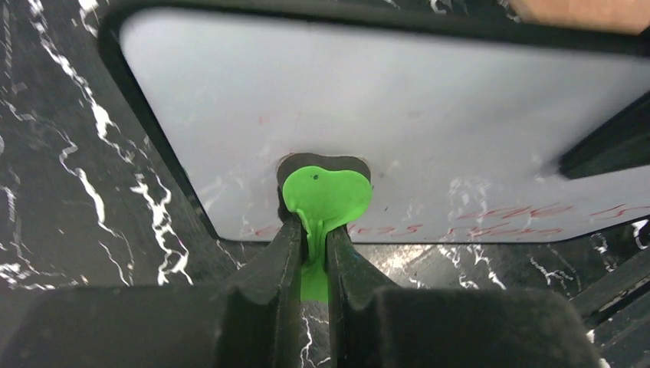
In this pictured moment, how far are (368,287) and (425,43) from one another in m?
0.059

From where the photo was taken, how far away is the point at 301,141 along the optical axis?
0.115 meters

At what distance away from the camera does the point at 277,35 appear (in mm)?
76

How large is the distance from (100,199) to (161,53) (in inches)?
9.72

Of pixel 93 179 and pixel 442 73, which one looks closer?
pixel 442 73

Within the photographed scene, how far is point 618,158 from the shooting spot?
0.395 feet

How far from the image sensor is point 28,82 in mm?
280

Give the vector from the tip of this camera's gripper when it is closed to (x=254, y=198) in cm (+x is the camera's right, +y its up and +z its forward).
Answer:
(-2.8, 1.2, 0.8)

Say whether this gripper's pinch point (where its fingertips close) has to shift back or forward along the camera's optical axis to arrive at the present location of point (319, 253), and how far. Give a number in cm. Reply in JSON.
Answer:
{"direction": "back", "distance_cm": 2.0}

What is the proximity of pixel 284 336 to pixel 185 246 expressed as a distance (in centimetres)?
22.8

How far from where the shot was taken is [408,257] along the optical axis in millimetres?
285

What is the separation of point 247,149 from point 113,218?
0.216 meters

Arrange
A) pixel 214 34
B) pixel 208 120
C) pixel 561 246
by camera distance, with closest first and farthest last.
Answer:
pixel 214 34 < pixel 208 120 < pixel 561 246

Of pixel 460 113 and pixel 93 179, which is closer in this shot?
pixel 460 113

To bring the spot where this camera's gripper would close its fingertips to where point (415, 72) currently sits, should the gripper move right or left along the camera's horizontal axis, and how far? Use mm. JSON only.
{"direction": "right", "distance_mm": 28}

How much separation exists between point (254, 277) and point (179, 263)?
0.220 meters

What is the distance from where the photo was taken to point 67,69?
0.283 meters

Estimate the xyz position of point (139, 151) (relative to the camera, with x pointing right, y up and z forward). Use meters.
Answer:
(-0.153, 0.031, 0.280)

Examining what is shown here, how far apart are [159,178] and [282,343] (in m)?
0.249

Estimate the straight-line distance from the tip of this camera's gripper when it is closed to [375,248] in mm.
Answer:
147

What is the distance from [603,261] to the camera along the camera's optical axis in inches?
11.65

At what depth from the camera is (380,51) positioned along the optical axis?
8.1cm

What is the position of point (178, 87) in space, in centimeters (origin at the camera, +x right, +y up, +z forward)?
(-3.8, 2.7, 8.9)

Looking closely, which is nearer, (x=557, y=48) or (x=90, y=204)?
(x=557, y=48)

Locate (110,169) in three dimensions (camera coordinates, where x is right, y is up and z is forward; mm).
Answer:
(-176, 15, 277)

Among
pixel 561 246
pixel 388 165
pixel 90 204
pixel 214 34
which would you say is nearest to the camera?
pixel 214 34

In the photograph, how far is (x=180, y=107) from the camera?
3.80 inches
